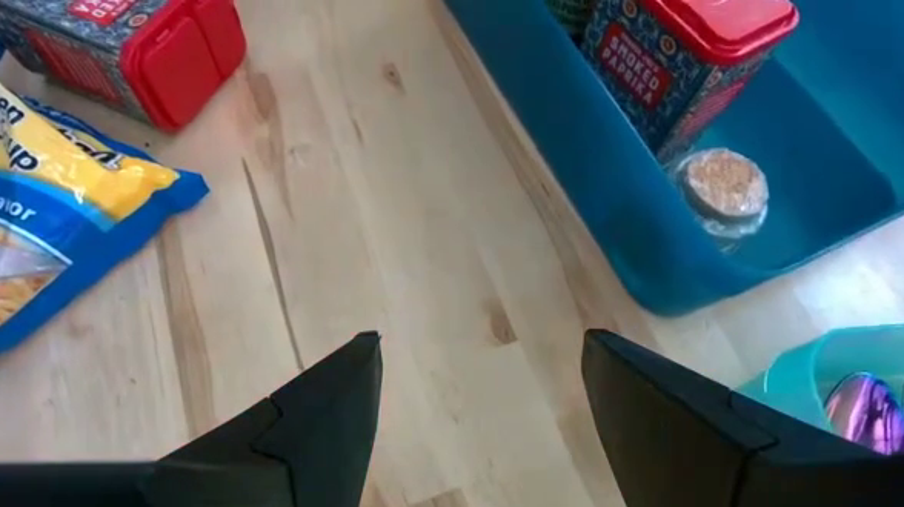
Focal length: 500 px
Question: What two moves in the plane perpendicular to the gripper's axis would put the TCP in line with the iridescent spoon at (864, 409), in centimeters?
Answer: Right 12.2 centimeters; down 3.9 centimeters.

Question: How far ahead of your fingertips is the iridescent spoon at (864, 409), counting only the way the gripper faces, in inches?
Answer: 1.4 inches.

